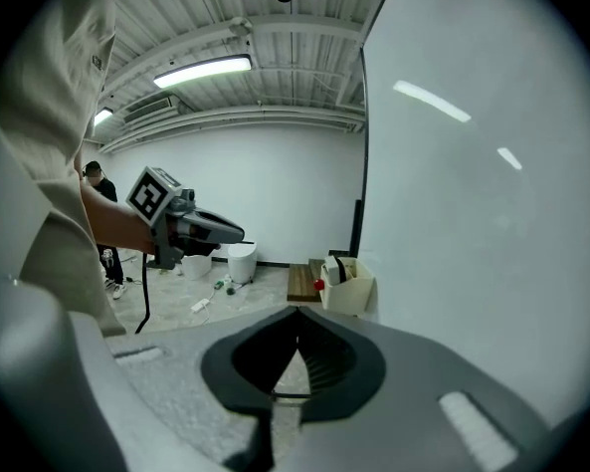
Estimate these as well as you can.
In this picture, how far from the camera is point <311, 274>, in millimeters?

around 2174 millimeters

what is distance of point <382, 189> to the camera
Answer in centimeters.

around 28.6 centimeters

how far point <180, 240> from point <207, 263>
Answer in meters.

around 2.376 meters

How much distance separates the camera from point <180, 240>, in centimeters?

around 21.7 centimeters

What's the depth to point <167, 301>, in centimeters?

around 139.6 centimeters

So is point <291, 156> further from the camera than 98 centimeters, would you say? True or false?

true

